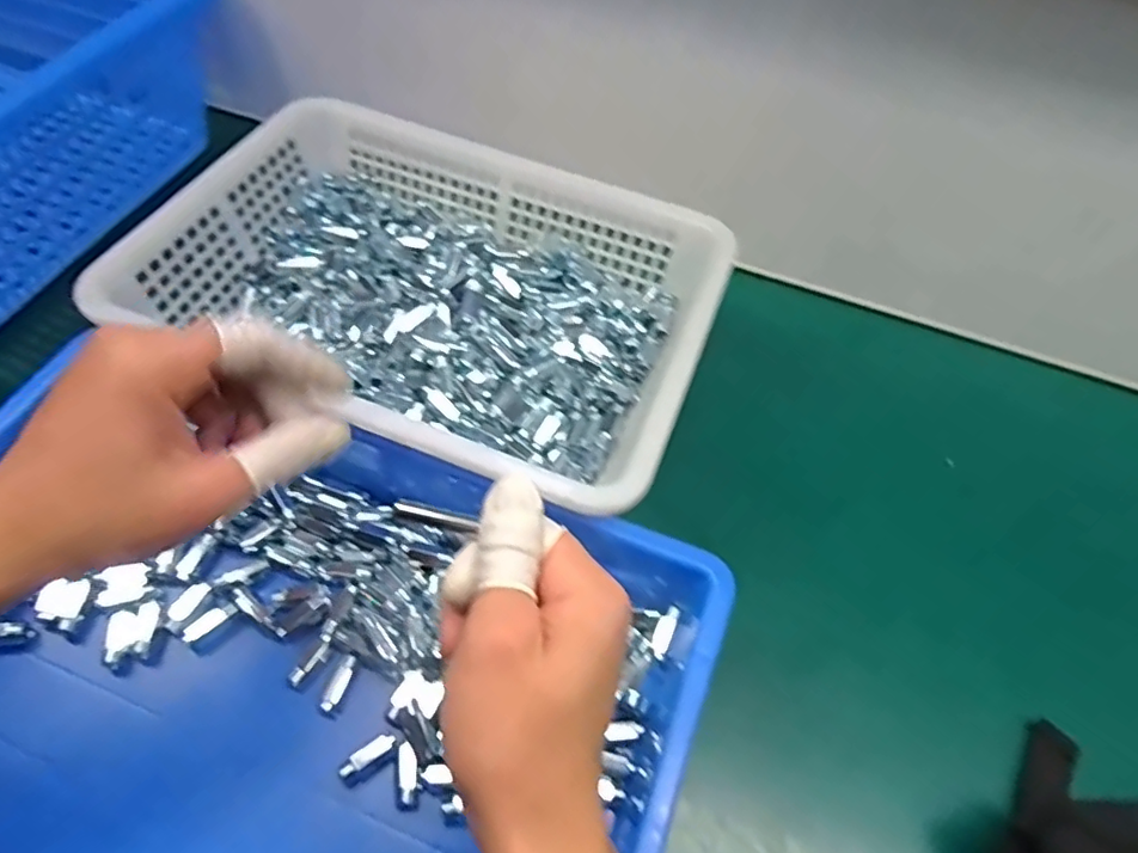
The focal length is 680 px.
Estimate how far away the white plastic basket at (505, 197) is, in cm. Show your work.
Endpoints: (110, 246), (664, 455)
Actual size ≈ 36.6 cm
Apparent size = sqrt((664 - 110)^2 + (455 - 246)^2) = 592 px
Distance = focal length * actual size / apparent size = 680 * 36.6 / 592 = 42.0 cm
